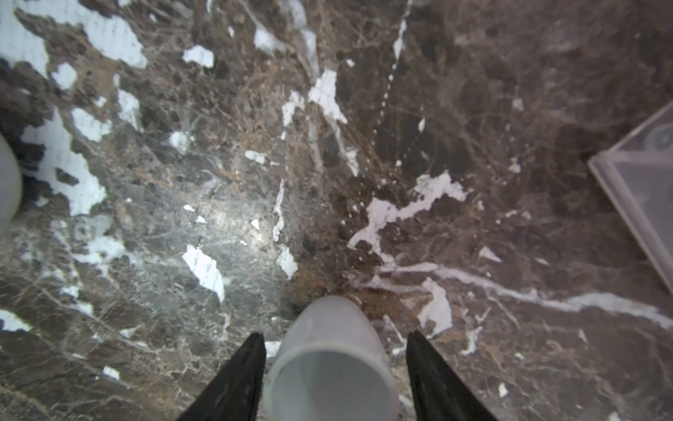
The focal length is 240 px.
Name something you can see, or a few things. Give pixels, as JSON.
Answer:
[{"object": "small white cup", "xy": [332, 367]}]

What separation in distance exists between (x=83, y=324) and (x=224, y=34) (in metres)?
0.146

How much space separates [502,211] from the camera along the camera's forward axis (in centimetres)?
9.6

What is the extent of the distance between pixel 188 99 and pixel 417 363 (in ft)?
0.404

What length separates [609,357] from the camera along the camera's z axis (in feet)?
0.361

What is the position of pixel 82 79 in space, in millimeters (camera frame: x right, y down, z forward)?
(-96, -47, 90)

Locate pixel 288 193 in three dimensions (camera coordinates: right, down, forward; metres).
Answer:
(-0.019, -0.007, 0.097)

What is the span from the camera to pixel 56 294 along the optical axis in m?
0.114

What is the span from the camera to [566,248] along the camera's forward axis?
9.8 cm

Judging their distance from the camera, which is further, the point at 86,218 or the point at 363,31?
the point at 86,218

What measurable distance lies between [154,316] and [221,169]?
7.9cm

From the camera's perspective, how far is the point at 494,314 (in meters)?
0.107

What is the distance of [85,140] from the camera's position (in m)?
0.096

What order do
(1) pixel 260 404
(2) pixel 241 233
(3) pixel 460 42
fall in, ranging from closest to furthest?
(3) pixel 460 42 → (2) pixel 241 233 → (1) pixel 260 404

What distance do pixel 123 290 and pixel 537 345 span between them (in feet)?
0.648

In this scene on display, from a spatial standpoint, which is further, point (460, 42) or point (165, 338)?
point (165, 338)

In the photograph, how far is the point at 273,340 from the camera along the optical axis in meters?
0.115

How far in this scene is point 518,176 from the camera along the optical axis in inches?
3.62
